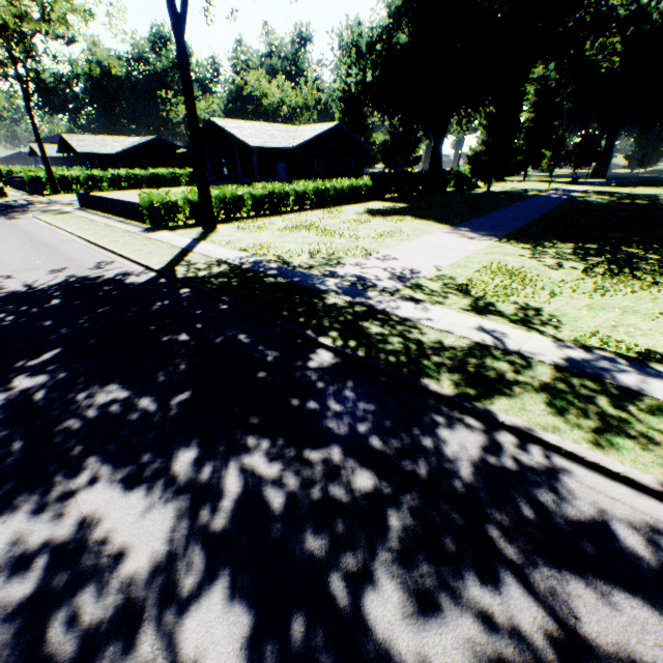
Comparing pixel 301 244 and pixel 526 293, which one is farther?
pixel 301 244

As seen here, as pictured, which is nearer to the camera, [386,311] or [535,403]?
[535,403]

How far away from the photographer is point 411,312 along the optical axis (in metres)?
8.14

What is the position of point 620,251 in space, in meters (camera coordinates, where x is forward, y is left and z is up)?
(13.91, -12.10, 3.37)

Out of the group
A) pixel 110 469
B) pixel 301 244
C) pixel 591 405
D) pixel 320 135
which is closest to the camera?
pixel 110 469

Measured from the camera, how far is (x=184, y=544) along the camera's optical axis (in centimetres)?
332

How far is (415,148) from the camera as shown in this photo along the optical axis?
207 feet

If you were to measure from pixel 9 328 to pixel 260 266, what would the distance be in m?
6.74

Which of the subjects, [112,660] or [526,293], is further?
[526,293]

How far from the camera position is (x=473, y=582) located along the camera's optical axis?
301 cm

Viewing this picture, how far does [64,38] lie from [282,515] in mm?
52585

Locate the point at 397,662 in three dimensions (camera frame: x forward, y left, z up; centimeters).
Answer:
(253, -50, -253)

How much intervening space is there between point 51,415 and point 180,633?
396 centimetres

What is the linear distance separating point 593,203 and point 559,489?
34.9 m

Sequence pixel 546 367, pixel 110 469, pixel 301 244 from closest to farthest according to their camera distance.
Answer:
pixel 110 469 → pixel 546 367 → pixel 301 244

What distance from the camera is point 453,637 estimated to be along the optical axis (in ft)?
8.73

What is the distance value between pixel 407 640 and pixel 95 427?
15.3 ft

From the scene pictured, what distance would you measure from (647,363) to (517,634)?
577 centimetres

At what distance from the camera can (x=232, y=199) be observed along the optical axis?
2150cm

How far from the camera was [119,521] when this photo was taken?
3529mm

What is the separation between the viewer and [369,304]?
8.62 metres

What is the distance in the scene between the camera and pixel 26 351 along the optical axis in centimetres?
669

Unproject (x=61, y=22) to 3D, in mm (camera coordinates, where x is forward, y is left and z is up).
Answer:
(32969, 26839, 30754)
